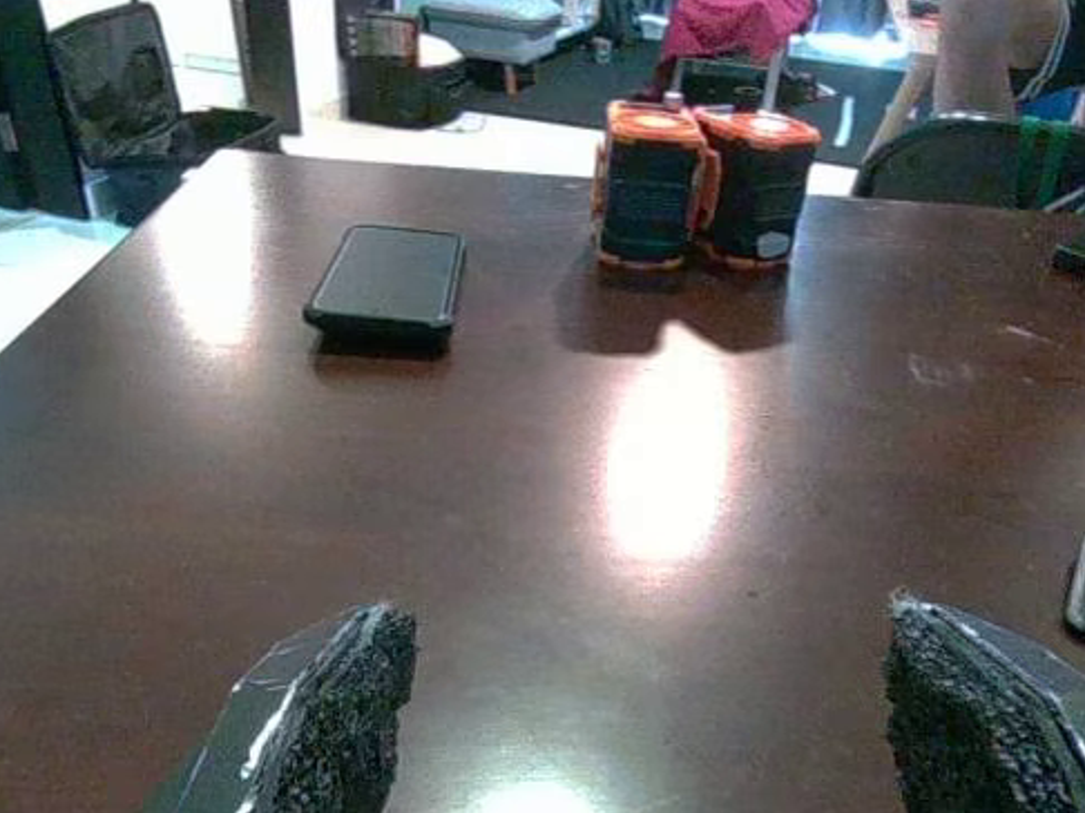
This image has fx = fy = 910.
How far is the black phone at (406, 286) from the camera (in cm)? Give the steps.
Real span ≈ 7.2 cm
Endpoints: (323, 278), (456, 292)
Apparent span = sqrt((456 - 323)^2 + (292 - 278)^2) = 134 px
Depth = focal length * real span / apparent span = 910 * 7.2 / 134 = 48.9 cm
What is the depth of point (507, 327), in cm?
48.6
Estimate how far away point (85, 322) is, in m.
0.455
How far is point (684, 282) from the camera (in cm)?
55.5
